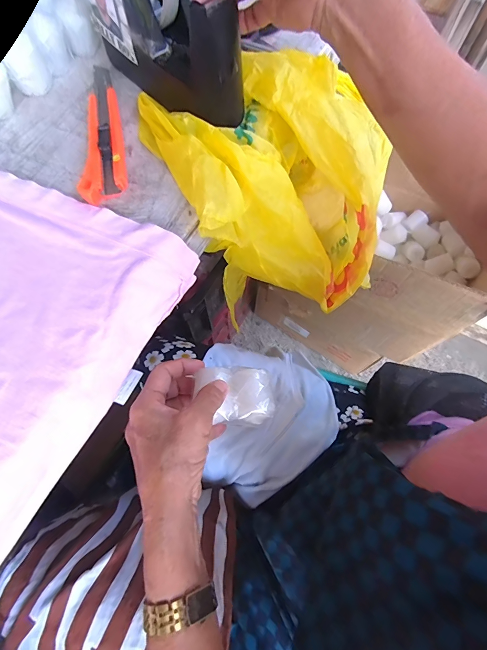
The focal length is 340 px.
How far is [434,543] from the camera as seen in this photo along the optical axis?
17.8cm

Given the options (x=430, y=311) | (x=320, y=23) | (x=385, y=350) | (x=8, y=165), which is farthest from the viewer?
(x=385, y=350)

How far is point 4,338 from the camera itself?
261 millimetres

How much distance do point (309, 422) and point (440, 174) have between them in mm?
271

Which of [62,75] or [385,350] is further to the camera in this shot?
[385,350]

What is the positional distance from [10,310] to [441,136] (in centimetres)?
35.2

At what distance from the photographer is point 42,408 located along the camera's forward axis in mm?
247

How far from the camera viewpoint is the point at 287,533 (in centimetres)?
32.2

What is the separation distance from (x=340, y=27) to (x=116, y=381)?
308 mm

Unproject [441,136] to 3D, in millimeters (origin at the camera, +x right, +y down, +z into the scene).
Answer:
(142, -135, 242)

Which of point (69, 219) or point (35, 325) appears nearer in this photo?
point (35, 325)

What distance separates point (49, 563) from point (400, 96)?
53.1cm

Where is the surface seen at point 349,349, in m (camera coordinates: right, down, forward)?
(0.274, 0.064, 0.867)

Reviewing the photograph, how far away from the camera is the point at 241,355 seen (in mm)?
429

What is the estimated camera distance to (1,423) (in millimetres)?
241

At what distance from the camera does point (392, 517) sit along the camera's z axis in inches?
7.87

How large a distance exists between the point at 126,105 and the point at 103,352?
26.9 centimetres

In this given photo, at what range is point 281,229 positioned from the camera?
356 millimetres

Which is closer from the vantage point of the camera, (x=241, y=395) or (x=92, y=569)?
(x=241, y=395)

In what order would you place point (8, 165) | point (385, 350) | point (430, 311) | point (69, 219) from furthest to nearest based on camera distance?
1. point (385, 350)
2. point (430, 311)
3. point (8, 165)
4. point (69, 219)

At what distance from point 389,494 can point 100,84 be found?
449mm

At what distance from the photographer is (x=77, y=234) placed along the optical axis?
0.954 ft

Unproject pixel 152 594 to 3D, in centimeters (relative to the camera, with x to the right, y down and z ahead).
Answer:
(-5.5, 16.4, 20.4)
